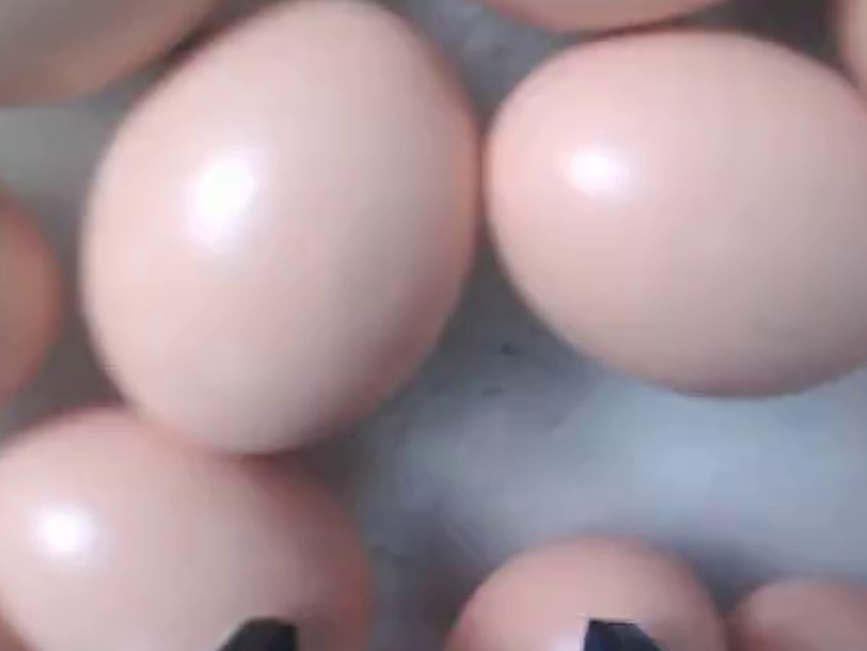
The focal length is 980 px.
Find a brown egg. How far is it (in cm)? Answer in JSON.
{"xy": [709, 211], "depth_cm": 10.0}
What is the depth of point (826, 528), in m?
0.177
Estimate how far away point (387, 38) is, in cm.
10.2
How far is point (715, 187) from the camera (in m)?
0.099
